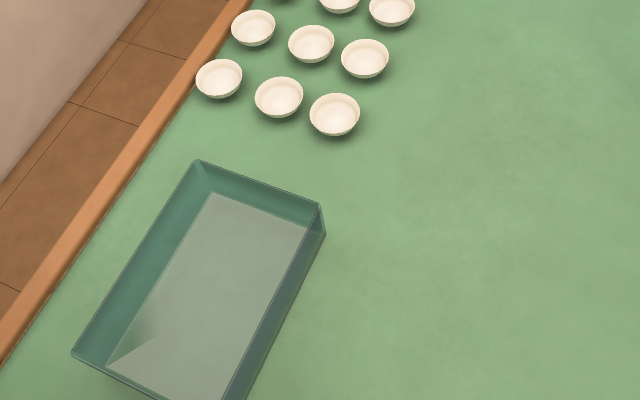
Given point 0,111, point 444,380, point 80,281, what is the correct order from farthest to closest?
1. point 0,111
2. point 80,281
3. point 444,380

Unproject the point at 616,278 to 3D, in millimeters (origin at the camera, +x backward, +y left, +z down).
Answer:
(-1459, -787, 208)

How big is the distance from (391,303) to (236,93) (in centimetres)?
89.7

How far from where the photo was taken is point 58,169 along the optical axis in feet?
9.371

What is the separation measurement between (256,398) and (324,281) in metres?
0.354

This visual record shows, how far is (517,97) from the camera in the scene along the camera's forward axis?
176.6 centimetres

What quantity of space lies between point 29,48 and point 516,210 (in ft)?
8.043

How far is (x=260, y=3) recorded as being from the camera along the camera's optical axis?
6.833 feet

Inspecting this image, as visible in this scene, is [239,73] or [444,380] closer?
[444,380]

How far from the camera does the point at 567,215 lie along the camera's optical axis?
1.557 m

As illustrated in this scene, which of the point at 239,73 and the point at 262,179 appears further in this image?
the point at 239,73

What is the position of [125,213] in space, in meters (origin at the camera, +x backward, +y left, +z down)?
(-1.696, 0.601, 0.042)

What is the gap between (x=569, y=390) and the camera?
1339mm

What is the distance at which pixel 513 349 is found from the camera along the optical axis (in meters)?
1.397

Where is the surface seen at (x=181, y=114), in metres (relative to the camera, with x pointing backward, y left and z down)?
(-1.862, 0.469, -0.290)

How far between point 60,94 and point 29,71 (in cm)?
25.1

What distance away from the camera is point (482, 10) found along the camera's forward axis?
196.0 cm

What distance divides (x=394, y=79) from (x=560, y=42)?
0.577 meters

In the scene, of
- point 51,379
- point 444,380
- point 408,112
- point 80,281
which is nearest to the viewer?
point 444,380

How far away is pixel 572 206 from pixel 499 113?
1.225 feet

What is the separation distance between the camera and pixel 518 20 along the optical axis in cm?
192.2

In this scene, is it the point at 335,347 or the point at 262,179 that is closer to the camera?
the point at 335,347

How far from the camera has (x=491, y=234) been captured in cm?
155.1
